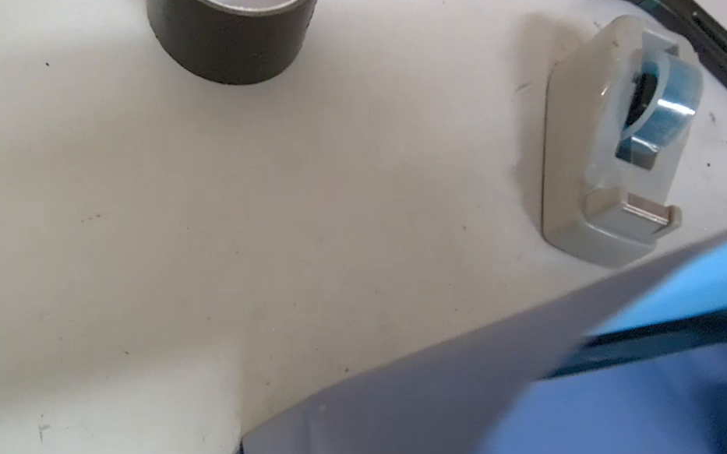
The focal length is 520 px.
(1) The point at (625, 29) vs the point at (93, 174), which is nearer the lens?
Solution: The point at (93, 174)
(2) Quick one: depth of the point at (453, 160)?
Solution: 0.298 m
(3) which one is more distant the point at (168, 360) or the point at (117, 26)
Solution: The point at (117, 26)
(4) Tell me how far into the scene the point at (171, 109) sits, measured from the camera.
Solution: 0.252 m
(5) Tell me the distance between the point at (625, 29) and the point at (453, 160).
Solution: 0.108 m
